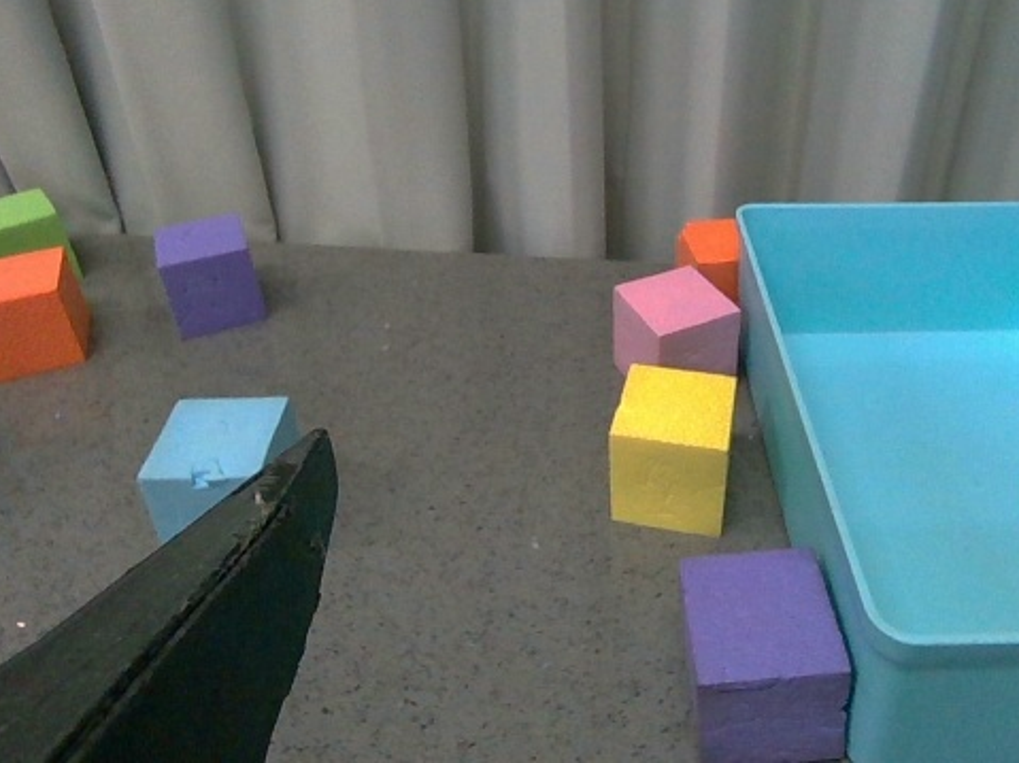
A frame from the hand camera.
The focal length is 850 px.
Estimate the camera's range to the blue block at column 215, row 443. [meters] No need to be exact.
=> 0.42
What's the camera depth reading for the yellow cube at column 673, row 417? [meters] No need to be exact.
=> 0.43
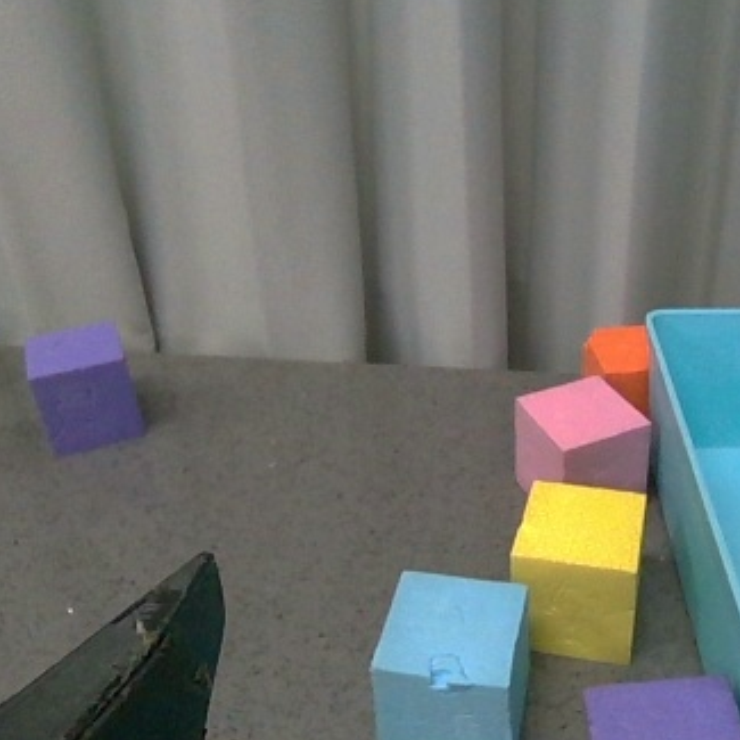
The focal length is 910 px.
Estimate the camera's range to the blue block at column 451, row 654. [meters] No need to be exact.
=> 0.38
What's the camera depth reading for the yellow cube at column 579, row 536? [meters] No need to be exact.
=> 0.43
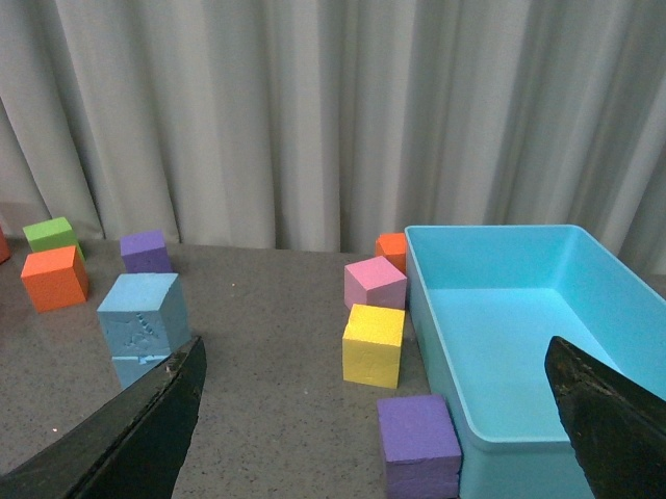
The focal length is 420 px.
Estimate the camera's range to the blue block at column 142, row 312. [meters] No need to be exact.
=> 0.37
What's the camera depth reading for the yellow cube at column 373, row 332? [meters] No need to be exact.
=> 0.43
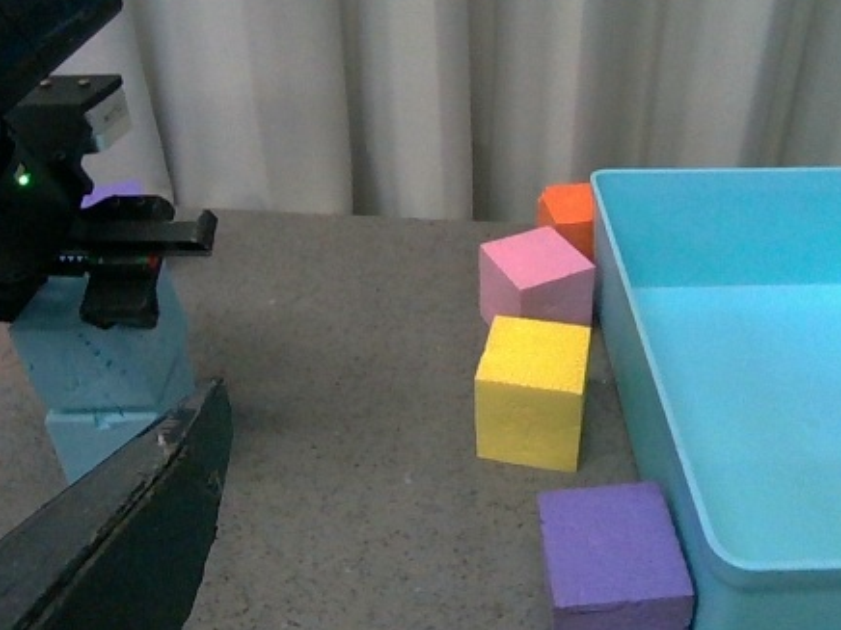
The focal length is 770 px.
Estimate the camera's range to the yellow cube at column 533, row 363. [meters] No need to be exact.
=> 0.43
